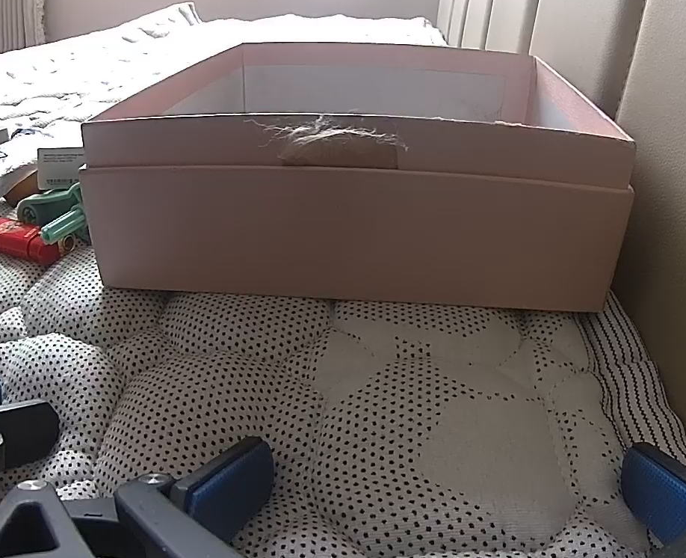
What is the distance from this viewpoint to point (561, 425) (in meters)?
0.152

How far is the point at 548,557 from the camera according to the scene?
114mm

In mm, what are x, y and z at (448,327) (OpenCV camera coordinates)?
(37, 17, 191)

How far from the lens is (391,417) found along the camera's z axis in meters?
0.156

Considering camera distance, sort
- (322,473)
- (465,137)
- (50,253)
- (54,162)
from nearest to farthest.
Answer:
(322,473)
(465,137)
(50,253)
(54,162)

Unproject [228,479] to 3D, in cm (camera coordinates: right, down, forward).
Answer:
(-2.5, 4.0, 10.8)

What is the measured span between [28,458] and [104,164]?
10.6cm

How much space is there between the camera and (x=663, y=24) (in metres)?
0.177

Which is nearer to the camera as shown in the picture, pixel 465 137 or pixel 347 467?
pixel 347 467

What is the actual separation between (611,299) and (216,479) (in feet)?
0.558

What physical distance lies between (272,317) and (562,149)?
115mm

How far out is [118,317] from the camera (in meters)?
0.204

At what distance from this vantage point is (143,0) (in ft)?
6.476

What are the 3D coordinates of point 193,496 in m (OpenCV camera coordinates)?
(-0.029, 0.039, 0.094)

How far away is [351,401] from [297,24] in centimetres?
108.4

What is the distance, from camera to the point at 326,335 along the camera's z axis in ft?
0.629

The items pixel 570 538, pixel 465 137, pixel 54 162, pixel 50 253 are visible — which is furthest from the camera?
pixel 54 162

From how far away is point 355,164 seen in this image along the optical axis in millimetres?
178

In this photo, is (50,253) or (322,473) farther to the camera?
(50,253)

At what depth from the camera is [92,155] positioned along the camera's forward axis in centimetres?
19.2

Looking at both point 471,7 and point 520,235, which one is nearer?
point 520,235

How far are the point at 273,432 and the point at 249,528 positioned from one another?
0.033m

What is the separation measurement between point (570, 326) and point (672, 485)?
0.349 ft
